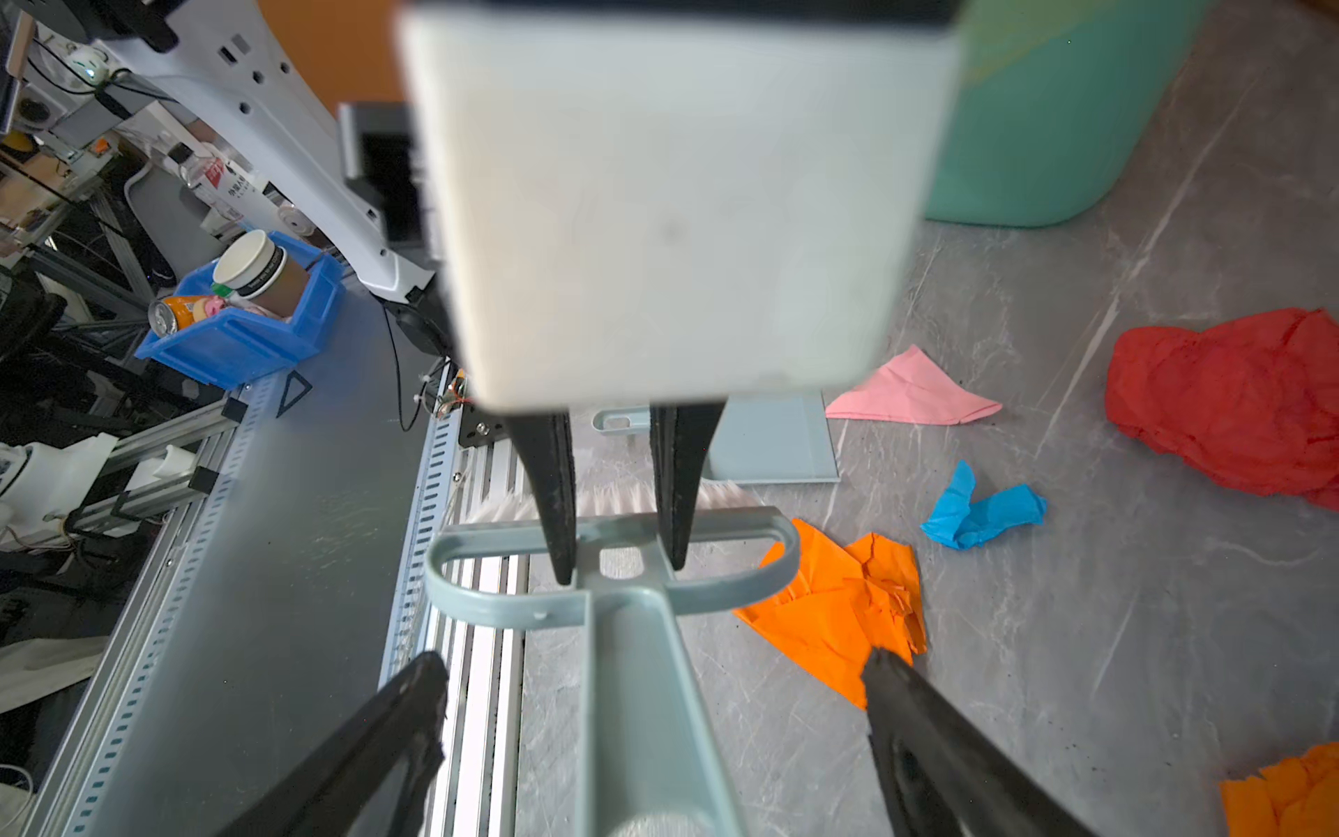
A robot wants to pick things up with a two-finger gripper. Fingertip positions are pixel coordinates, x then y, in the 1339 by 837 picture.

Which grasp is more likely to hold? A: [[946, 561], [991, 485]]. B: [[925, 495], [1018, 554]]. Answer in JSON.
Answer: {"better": "B", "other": "slips"}

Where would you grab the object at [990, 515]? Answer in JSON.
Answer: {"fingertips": [[926, 487], [1042, 552]]}

